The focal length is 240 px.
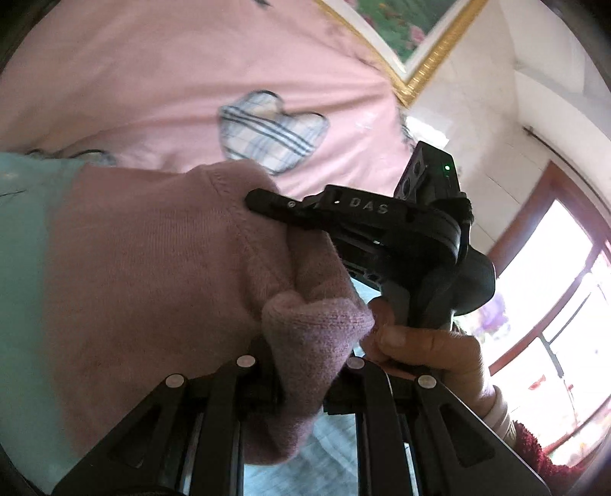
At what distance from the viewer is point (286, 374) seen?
73 millimetres

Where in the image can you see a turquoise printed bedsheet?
(23, 267)

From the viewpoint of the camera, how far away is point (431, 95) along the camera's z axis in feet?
2.065

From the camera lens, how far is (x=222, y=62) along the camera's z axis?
203 millimetres

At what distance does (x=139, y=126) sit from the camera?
0.208 metres

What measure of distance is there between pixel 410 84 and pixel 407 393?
81.1 centimetres

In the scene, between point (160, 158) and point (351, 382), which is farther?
point (160, 158)

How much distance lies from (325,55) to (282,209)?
0.340 meters

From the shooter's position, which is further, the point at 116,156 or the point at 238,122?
the point at 238,122

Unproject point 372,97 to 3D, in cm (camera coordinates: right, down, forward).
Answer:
(15.4, -34.0, 39.9)

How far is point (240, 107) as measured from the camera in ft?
0.872

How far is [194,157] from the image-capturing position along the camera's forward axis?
0.941 ft

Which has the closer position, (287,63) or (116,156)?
(116,156)

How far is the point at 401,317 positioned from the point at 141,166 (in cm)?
34.0

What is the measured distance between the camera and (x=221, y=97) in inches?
9.50

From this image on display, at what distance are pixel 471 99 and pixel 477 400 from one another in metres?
1.342

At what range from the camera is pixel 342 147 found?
426 mm

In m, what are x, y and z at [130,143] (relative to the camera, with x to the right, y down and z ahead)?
(-0.217, -0.146, 0.217)

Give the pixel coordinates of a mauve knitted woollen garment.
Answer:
[152,274]
